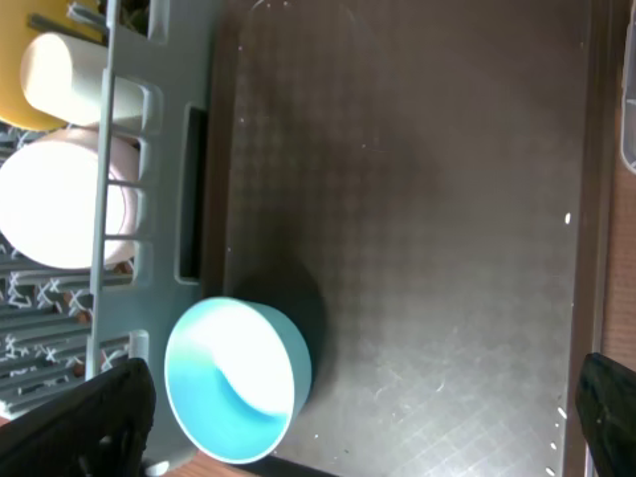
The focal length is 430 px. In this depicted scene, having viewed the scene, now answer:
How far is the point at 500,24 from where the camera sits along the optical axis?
0.894 ft

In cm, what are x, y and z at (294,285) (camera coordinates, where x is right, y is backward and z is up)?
(-1.8, -34.7, -3.7)

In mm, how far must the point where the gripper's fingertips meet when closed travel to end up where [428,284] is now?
211

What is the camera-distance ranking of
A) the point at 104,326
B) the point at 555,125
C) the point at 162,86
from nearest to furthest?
the point at 555,125 < the point at 104,326 < the point at 162,86

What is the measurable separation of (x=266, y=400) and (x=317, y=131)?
222 millimetres

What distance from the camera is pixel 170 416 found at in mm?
366

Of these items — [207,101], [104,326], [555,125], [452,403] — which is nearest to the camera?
[555,125]

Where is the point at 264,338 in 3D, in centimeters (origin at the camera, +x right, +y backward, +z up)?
(-4.3, -35.9, -8.2)

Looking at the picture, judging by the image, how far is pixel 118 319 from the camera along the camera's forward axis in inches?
12.81

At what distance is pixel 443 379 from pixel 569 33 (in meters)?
0.24

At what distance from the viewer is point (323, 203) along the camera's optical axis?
13.20 inches

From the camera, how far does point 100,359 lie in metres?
0.32

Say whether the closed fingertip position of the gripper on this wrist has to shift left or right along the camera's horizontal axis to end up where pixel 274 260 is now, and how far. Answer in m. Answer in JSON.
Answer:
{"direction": "left", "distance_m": 0.043}

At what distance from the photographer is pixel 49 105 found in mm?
337

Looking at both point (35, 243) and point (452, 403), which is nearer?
point (452, 403)

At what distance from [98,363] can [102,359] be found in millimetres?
22

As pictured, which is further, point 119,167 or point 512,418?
point 119,167

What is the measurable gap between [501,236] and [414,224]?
0.06m

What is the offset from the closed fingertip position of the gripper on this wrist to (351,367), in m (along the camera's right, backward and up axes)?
(0.018, -0.227, -0.062)

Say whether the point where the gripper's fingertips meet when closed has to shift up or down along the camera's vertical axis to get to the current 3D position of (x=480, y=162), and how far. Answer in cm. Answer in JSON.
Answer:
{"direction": "up", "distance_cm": 8.5}

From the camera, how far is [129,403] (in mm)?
91

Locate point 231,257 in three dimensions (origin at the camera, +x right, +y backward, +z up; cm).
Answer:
(-7.4, -37.9, -1.7)

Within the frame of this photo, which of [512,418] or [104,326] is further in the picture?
[104,326]

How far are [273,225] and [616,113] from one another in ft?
0.83

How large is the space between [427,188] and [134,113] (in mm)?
229

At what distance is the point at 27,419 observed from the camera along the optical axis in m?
0.07

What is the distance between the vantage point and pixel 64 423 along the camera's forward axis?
0.238 ft
